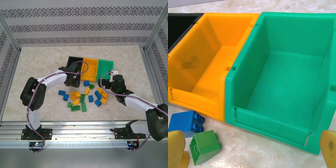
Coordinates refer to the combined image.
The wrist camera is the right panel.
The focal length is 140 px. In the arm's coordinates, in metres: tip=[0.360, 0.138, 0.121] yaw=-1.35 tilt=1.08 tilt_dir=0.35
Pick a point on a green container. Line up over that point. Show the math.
Green container: at (293, 70)
Going straight down, the gripper lands at: (271, 158)
Gap right in the image ≈ 0.052 m
Gap up in the image ≈ 0.138 m
Image right, in the arm's axes = (cos(yaw), sin(yaw)) = (cos(-1.35), sin(-1.35)) = (0.219, -0.976)
Image up, in the arm's axes = (-sin(yaw), cos(yaw)) = (0.976, 0.219)
Move = gap right × image right + gap up × image up = 0.052 × (0.219, -0.976) + 0.138 × (0.976, 0.219) = (0.146, -0.021) m
New position = tip + move = (0.360, 0.138) + (0.146, -0.021) = (0.506, 0.117) m
Distance to move = √(0.146² + (-0.021)²) = 0.148 m
Lined up already (within 0.02 m)? 0.148 ≥ 0.02, so no
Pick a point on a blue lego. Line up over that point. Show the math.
Blue lego: at (183, 122)
Going straight down, the gripper lands at: (271, 158)
Gap right in the image ≈ -0.122 m
Gap up in the image ≈ 0.048 m
Image right, in the arm's axes = (cos(yaw), sin(yaw)) = (cos(-1.35), sin(-1.35)) = (0.219, -0.976)
Image up, in the arm's axes = (-sin(yaw), cos(yaw)) = (0.976, 0.219)
Move = gap right × image right + gap up × image up = -0.122 × (0.219, -0.976) + 0.048 × (0.976, 0.219) = (0.020, 0.130) m
New position = tip + move = (0.360, 0.138) + (0.020, 0.130) = (0.380, 0.268) m
Distance to move = √(0.020² + 0.130²) = 0.132 m
Lined up already (within 0.02 m)? 0.132 ≥ 0.02, so no
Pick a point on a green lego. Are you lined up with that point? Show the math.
Green lego: at (204, 146)
Going straight down, the gripper lands at: (271, 158)
Gap right in the image ≈ -0.085 m
Gap up in the image ≈ 0.014 m
Image right, in the arm's axes = (cos(yaw), sin(yaw)) = (cos(-1.35), sin(-1.35)) = (0.219, -0.976)
Image up, in the arm's axes = (-sin(yaw), cos(yaw)) = (0.976, 0.219)
Move = gap right × image right + gap up × image up = -0.085 × (0.219, -0.976) + 0.014 × (0.976, 0.219) = (-0.005, 0.086) m
New position = tip + move = (0.360, 0.138) + (-0.005, 0.086) = (0.355, 0.224) m
Distance to move = √((-0.005)² + 0.086²) = 0.086 m
Lined up (within 0.02 m)? 0.086 ≥ 0.02, so no
